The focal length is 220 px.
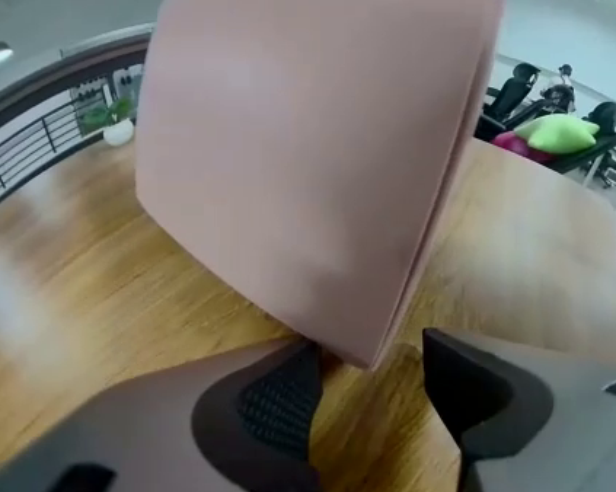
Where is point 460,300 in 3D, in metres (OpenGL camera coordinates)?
(0.095, -0.038, -0.118)

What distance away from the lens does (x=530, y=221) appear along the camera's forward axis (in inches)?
6.33

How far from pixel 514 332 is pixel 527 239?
0.377 ft

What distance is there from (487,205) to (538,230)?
64 mm

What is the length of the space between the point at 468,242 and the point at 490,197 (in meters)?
0.105

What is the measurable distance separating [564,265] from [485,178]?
16.1 cm

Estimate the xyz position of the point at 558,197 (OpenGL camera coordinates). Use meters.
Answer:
(0.372, 0.068, -0.191)

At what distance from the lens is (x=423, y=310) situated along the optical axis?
118 mm

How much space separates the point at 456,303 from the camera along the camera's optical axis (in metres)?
0.117

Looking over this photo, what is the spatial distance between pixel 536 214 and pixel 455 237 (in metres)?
0.146

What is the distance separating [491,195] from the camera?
197mm

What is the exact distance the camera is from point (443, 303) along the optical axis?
0.389 feet

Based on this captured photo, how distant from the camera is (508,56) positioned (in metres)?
2.003

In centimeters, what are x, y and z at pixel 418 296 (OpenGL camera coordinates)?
(6.8, -3.3, -12.5)

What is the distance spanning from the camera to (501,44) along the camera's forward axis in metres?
1.972

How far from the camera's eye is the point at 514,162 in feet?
0.905

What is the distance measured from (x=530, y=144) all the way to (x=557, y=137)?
0.107 m

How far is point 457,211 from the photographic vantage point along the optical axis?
180 mm
